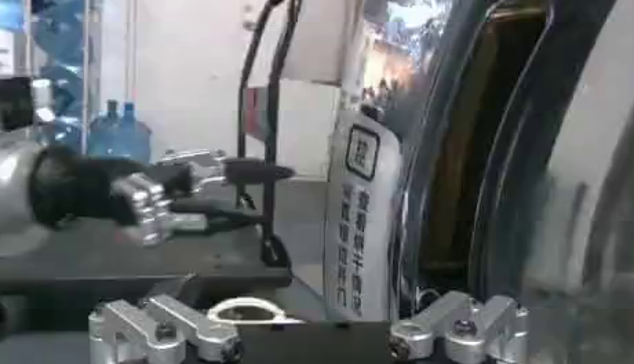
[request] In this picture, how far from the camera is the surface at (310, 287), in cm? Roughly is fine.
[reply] 148 centimeters
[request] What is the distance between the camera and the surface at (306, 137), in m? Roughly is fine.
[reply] 3.11 meters
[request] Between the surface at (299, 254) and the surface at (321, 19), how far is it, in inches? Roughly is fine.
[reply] 35 inches
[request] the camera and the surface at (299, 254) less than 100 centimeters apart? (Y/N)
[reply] N
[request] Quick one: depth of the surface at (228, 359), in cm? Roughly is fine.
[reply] 13 centimeters
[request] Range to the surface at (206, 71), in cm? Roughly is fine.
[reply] 304 centimeters
